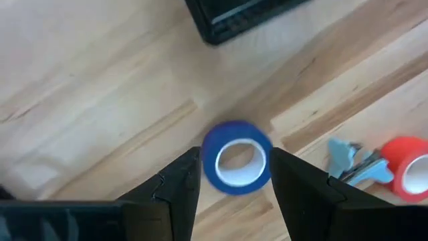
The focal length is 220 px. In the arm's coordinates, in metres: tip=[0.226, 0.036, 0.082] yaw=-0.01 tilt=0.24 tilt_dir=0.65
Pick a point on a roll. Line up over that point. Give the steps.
Roll: at (230, 182)
Going straight down, the gripper lands at: (209, 126)
Gap right in the image ~ 0.013 m
Gap up in the image ~ -0.045 m
Image right, in the arm's axes = (cos(yaw), sin(yaw)) = (cos(-0.01), sin(-0.01)) = (1.000, -0.010)
Image up, in the arm's axes = (-sin(yaw), cos(yaw)) = (0.010, 1.000)
Move = gap right * image right + gap up * image up = 0.013 * (1.000, -0.010) + (-0.045) * (0.010, 1.000) = (0.013, -0.045) m
Goal = tip + move = (0.226, 0.036) + (0.013, -0.045) = (0.239, -0.009) m
Distance to move = sqrt(0.013**2 + (-0.045)**2) = 0.047 m
Lined up before moving (within 0.02 m)? 0.047 >= 0.02, so no
